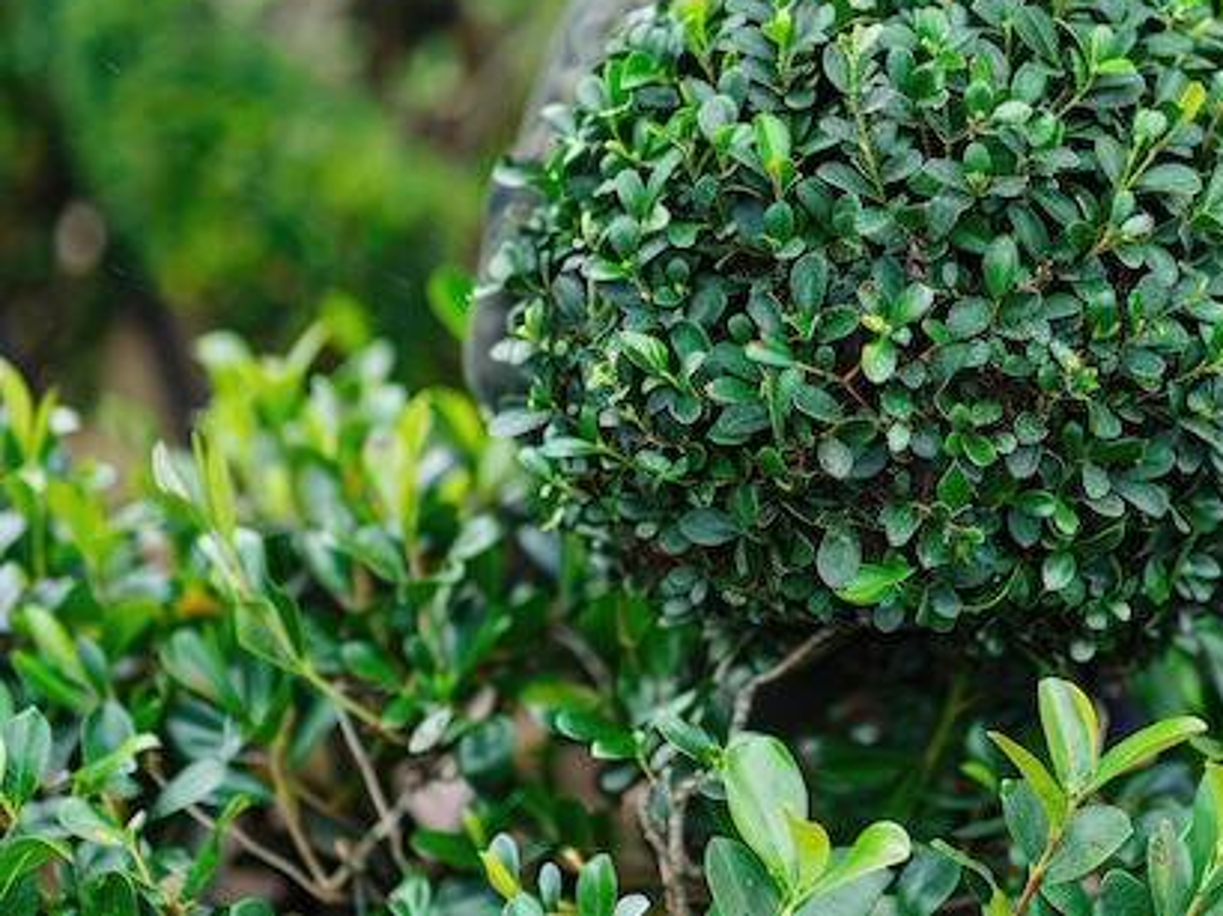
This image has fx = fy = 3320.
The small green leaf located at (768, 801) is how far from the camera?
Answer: 94.8 centimeters
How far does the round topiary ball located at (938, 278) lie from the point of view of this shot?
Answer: 101.8 centimeters
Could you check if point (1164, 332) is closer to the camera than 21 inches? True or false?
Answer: False
